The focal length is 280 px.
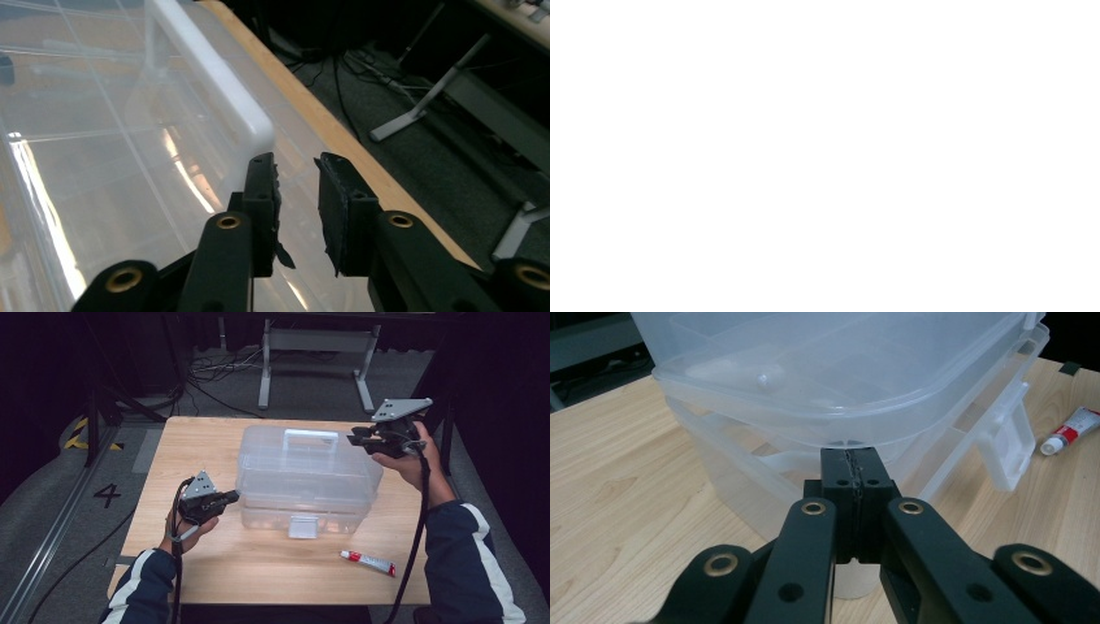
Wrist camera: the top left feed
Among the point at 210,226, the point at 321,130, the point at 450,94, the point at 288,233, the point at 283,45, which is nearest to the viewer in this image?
the point at 210,226

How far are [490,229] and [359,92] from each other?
3.174ft

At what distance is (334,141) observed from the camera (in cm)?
47.6

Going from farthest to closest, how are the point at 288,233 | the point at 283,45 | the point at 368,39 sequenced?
the point at 368,39 → the point at 283,45 → the point at 288,233

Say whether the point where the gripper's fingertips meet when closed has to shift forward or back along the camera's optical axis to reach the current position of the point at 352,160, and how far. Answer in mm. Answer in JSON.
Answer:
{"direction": "forward", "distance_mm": 353}

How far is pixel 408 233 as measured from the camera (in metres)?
0.066

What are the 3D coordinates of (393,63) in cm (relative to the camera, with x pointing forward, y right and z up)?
(196.9, 84.2, 65.8)

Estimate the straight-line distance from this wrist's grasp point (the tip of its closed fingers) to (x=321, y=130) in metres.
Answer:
0.381

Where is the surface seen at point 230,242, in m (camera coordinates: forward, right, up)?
(0.064, -0.010, -0.019)

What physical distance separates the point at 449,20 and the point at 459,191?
101.0 cm

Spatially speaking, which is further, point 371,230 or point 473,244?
point 473,244

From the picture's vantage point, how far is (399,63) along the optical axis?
6.483ft

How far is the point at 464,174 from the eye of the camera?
4.979 feet

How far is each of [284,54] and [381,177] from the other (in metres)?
1.382

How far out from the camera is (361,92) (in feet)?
5.549

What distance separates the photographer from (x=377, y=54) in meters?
1.978

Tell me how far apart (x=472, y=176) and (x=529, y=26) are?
0.924m

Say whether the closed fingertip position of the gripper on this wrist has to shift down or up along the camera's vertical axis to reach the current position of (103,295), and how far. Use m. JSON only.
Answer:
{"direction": "down", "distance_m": 0.018}

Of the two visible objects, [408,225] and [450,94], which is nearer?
[408,225]

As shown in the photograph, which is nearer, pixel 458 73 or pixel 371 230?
pixel 371 230

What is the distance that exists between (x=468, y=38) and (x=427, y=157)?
76.5cm

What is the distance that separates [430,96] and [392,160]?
0.416 meters

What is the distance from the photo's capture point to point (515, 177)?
5.304ft

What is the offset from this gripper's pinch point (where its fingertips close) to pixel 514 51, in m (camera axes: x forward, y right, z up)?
(0.703, 0.692, 0.315)

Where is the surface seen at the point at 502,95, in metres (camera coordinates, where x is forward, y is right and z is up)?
(1.462, 1.198, 0.321)

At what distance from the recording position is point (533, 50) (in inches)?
30.71

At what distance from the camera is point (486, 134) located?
5.746 ft
